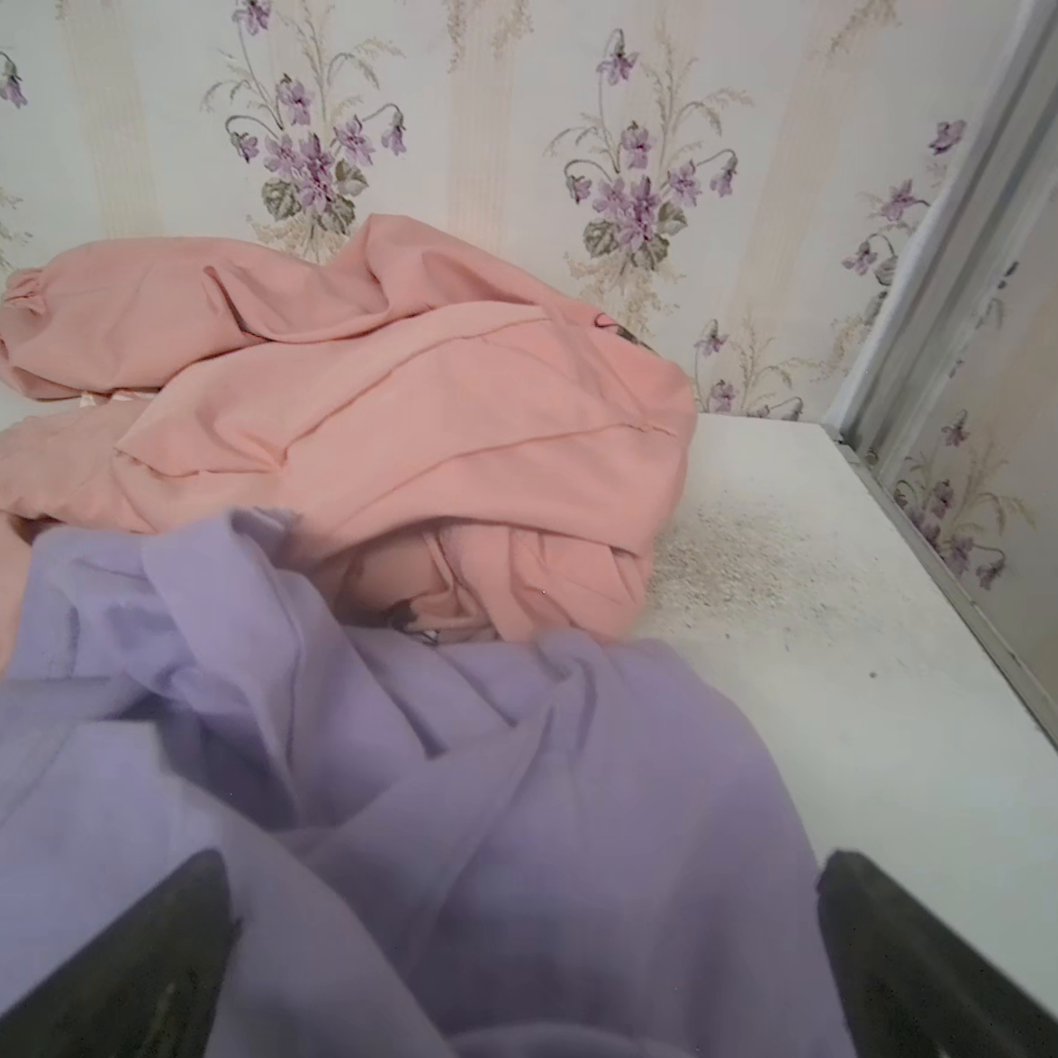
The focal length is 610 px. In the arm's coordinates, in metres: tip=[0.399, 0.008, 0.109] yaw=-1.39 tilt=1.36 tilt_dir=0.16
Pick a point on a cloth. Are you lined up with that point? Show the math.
Cloth: pixel (505, 830)
Spot straight below the gripper: (490, 987)
Gap right in the picture ~ 0.003 m
Gap up in the picture ~ 0.027 m
Picture right, in the arm's axes = (cos(yaw), sin(yaw)) = (cos(-1.39), sin(-1.39)) = (0.180, -0.984)
Picture up, in the arm's axes = (-sin(yaw), cos(yaw)) = (0.984, 0.180)
Move = gap right * picture right + gap up * picture up = 0.003 * (0.180, -0.984) + 0.027 * (0.984, 0.180) = (0.027, 0.002) m
New position = tip + move = (0.399, 0.008) + (0.027, 0.002) = (0.426, 0.010) m
Length of the move = sqrt(0.027**2 + 0.002**2) = 0.027 m
Lined up (within 0.02 m)? 0.027 >= 0.02, so no
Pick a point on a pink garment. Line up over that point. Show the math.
Pink garment: pixel (392, 392)
Spot straight below the gripper: (490, 987)
Gap right in the picture ~ -0.049 m
Gap up in the picture ~ 0.195 m
Picture right, in the arm's axes = (cos(yaw), sin(yaw)) = (cos(-1.39), sin(-1.39)) = (0.180, -0.984)
Picture up, in the arm's axes = (-sin(yaw), cos(yaw)) = (0.984, 0.180)
Move = gap right * picture right + gap up * picture up = -0.049 * (0.180, -0.984) + 0.195 * (0.984, 0.180) = (0.183, 0.083) m
New position = tip + move = (0.399, 0.008) + (0.183, 0.083) = (0.582, 0.091) m
Length of the move = sqrt(0.183**2 + 0.083**2) = 0.201 m
Lined up already (within 0.02 m)? 0.201 >= 0.02, so no
